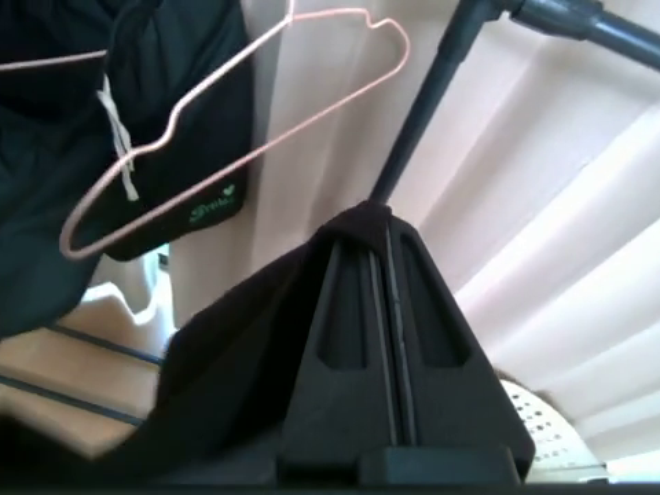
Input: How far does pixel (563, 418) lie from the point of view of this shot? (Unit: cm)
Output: Roughly 109.2 cm
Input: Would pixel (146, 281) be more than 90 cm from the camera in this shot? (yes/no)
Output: Yes
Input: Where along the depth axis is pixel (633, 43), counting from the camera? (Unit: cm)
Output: Roughly 27.3 cm
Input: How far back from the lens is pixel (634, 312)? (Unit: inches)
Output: Roughly 29.9 in
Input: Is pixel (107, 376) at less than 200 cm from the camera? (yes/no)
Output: Yes
